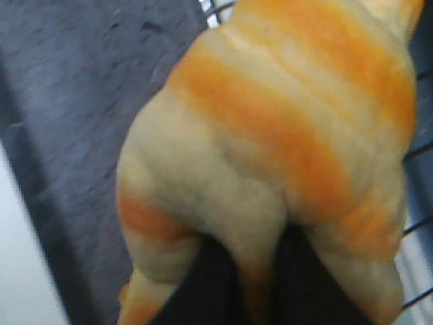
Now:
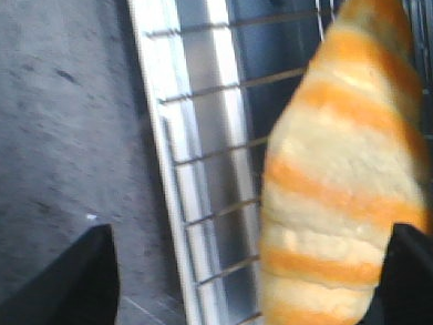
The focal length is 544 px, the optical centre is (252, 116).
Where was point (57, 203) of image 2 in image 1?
hidden
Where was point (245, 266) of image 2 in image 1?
hidden
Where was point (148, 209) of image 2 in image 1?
hidden
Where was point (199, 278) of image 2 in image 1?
hidden
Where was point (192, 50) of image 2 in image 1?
out of view
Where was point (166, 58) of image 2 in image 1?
out of view
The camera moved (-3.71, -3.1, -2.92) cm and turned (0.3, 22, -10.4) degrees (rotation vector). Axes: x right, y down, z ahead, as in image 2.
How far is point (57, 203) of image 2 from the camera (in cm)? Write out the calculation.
Match in image 1: hidden, so can't triangulate
Estimated depth ≈ 23.4 cm
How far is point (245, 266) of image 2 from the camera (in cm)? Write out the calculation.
Match in image 1: hidden, so can't triangulate
Estimated depth ≈ 25.6 cm
